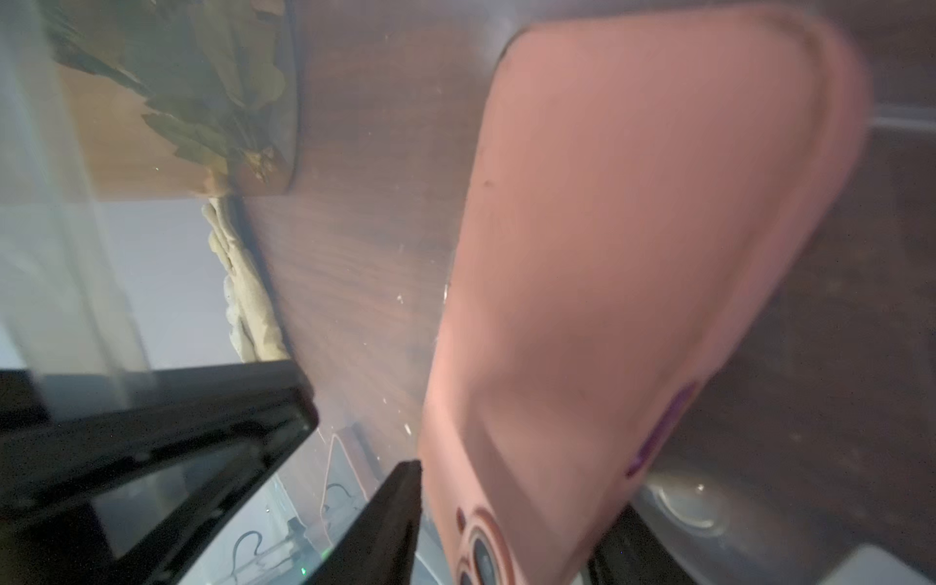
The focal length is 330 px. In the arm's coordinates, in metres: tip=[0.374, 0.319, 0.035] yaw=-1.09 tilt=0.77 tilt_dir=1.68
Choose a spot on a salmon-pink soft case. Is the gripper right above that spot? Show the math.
Salmon-pink soft case: at (671, 141)
Spot straight below the gripper: (521, 443)
Gap right in the image ≈ 0.039 m
Gap up in the image ≈ 0.082 m
Image right, in the arm's axes = (cos(yaw), sin(yaw)) = (cos(-1.09), sin(-1.09)) = (0.462, -0.887)
Image up, in the arm's axes = (-sin(yaw), cos(yaw)) = (0.887, 0.462)
Move = gap right × image right + gap up × image up = 0.039 × (0.462, -0.887) + 0.082 × (0.887, 0.462) = (0.091, 0.003) m
Target = tip + move = (0.374, 0.319) + (0.091, 0.003) = (0.465, 0.322) m
Length of the move = √(0.091² + 0.003²) = 0.091 m
Lined up (within 0.02 m)? 0.091 ≥ 0.02, so no
